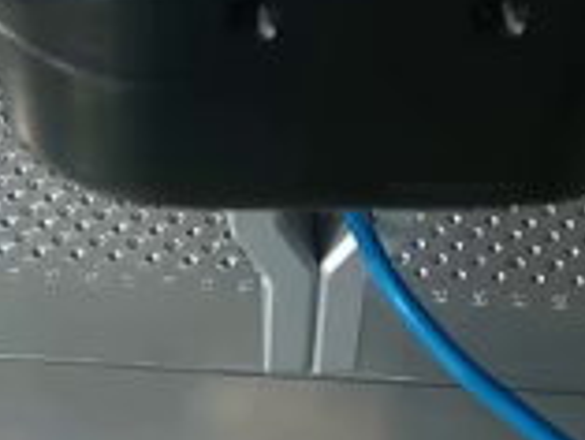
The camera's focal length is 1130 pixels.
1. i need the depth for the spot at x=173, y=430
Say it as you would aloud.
fifty-one centimetres
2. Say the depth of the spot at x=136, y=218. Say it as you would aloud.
sixty-one centimetres
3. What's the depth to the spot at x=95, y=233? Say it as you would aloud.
sixty centimetres
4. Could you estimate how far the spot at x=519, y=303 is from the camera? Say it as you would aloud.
fifty-eight centimetres
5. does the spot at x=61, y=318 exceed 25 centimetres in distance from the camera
yes
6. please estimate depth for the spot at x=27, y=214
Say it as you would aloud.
sixty centimetres
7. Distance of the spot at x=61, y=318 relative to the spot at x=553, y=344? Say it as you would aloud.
twenty-four centimetres
